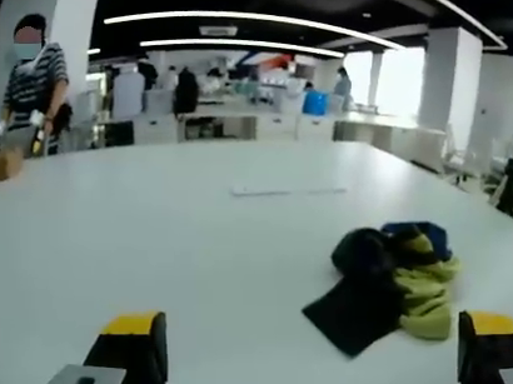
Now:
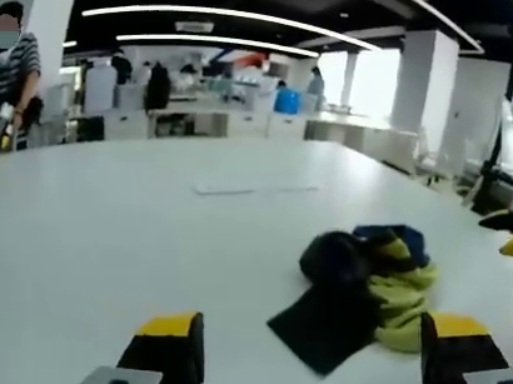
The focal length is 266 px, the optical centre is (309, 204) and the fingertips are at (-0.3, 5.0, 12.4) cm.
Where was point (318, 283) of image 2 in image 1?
[348, 275]
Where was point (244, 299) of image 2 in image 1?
[274, 293]
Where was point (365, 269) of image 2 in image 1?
[391, 262]
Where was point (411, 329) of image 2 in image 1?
[433, 317]
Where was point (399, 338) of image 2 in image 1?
[422, 325]
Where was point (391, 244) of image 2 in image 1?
[415, 239]
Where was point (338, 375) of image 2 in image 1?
[365, 358]
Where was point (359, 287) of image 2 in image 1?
[386, 279]
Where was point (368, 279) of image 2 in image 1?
[394, 271]
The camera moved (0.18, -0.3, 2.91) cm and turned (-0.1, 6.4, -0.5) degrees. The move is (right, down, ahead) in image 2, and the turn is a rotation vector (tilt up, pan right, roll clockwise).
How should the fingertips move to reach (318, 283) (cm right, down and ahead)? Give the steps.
Match in image 1: (348, 275)
Lens distortion: small
Corrected for the turn = (348, 275) rotated by (0.1, -6.4, 0.5) degrees = (317, 274)
Disparity in y = 274 - 283 = -9 px, too small to triangulate
Depth ≈ 31.7 cm
Right of the camera ≈ 1.1 cm
Down from the camera ≈ 9.7 cm
From the fingertips = (right, down, depth) - fingertips = (1.1, 9.7, 31.7) - (-0.3, 5.0, 12.4) = (1.4, 4.7, 19.3) cm
If I closed now, would that point be between the fingertips? no
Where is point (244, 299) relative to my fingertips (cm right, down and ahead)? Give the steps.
Match in image 1: (274, 293)
Lens distortion: small
Corrected for the turn = (274, 293) rotated by (0.1, -6.4, 0.5) degrees = (242, 294)
Disparity in y = 294 - 299 = -5 px, too small to triangulate
Depth ≈ 29.2 cm
Right of the camera ≈ -7.6 cm
Down from the camera ≈ 11.2 cm
From the fingertips = (right, down, depth) - fingertips = (-7.6, 11.2, 29.2) - (-0.3, 5.0, 12.4) = (-7.3, 6.2, 16.8) cm
If I closed now, would that point be between the fingertips? no
